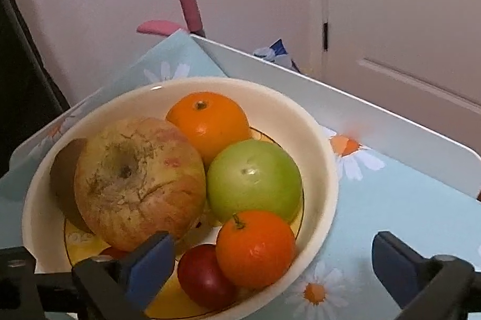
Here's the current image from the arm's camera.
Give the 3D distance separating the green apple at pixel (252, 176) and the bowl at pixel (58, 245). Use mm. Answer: approx. 136mm
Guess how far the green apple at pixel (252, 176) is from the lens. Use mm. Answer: approx. 198mm
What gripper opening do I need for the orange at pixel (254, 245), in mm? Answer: approx. 37mm
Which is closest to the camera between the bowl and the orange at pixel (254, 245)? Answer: the orange
